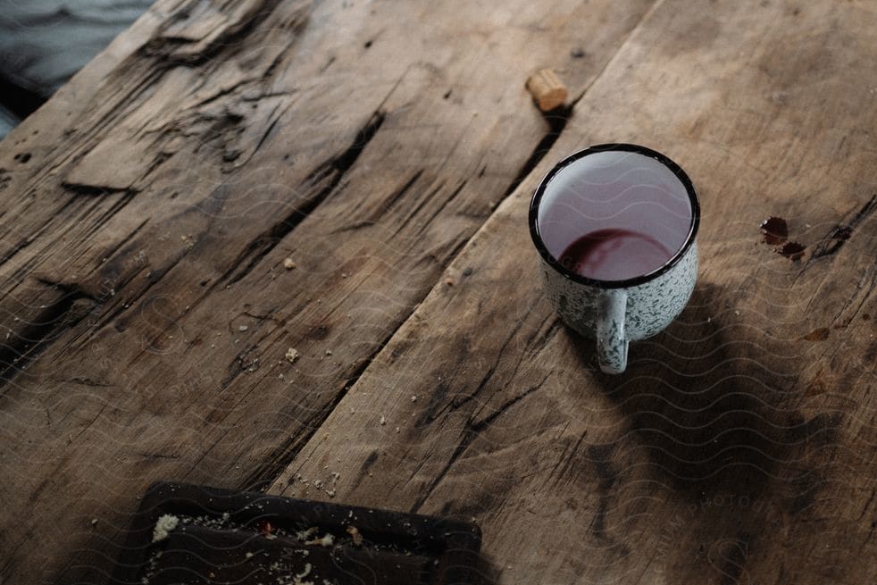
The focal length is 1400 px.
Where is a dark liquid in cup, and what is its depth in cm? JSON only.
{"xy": [613, 254], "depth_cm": 69.2}
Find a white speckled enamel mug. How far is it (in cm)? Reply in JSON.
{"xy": [616, 244], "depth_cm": 69.4}
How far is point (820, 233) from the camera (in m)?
0.749
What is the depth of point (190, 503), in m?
0.662
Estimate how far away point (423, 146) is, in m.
0.801
